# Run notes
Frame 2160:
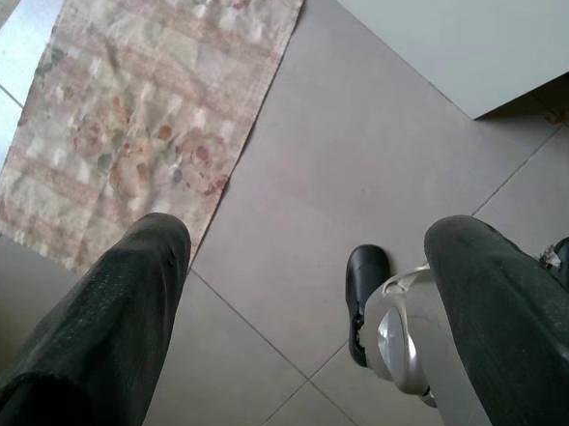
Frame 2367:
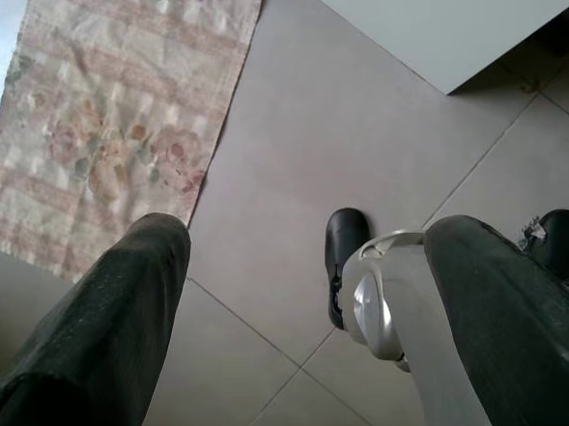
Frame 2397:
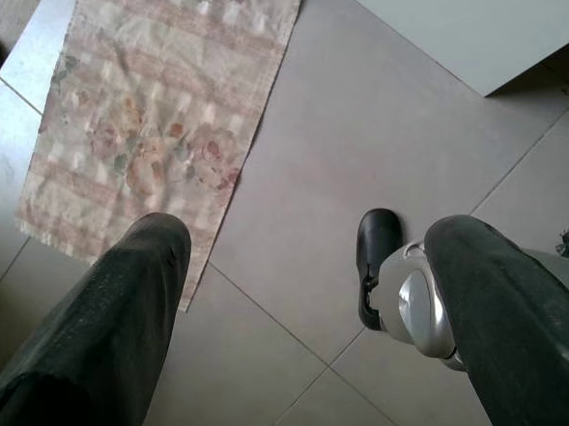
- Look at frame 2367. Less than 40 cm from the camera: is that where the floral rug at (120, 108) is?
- No
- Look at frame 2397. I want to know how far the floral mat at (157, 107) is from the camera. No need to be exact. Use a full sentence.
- Looking through the camera, the floral mat at (157, 107) is about 67 cm away.
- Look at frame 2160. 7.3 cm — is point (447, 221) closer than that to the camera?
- No
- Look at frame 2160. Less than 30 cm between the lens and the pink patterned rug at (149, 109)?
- No
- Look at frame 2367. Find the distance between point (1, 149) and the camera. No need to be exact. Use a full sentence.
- The range from the camera to point (1, 149) is 68 cm.
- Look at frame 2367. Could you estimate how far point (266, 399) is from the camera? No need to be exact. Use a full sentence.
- Along the camera's viewing axis, point (266, 399) is 68 cm out.
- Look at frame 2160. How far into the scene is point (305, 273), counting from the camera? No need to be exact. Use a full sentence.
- Point (305, 273) is at a depth of 65 cm.
